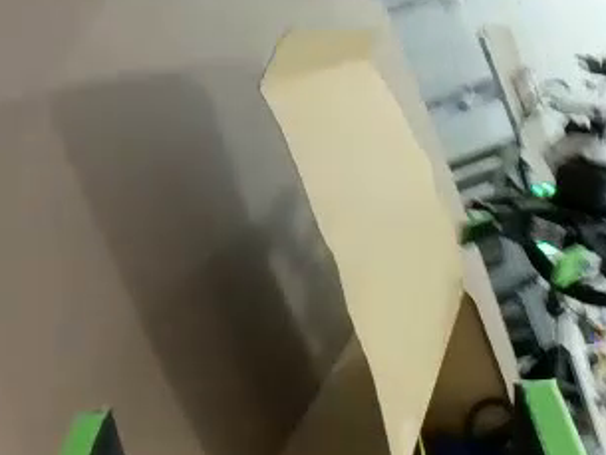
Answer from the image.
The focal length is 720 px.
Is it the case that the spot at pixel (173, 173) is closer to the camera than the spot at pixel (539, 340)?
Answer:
Yep
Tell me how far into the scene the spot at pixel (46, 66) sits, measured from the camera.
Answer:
29.4 cm
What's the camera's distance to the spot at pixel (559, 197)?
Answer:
60.0 cm
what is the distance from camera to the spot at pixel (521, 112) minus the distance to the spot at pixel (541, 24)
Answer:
-139.2 cm
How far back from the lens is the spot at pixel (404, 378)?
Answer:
31.9 cm
